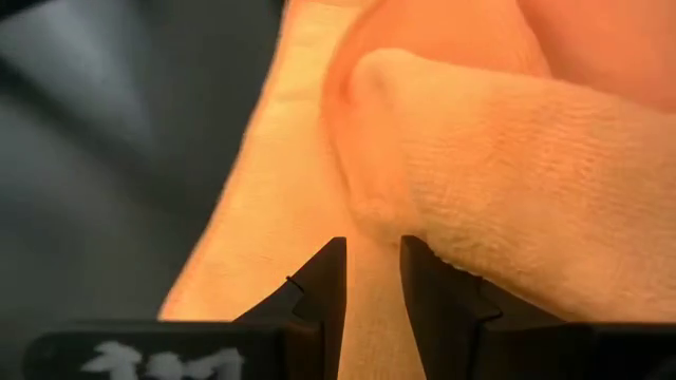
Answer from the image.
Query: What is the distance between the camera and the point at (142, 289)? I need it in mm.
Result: 148 mm or so.
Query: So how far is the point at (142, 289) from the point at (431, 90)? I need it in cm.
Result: Best guess: 14.3 cm.
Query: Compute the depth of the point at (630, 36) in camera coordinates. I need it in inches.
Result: Around 5.4 in.
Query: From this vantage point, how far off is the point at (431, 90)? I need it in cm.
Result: Roughly 10.9 cm.
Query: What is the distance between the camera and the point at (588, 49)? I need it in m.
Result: It's 0.141 m away.
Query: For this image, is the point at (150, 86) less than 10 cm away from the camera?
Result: no
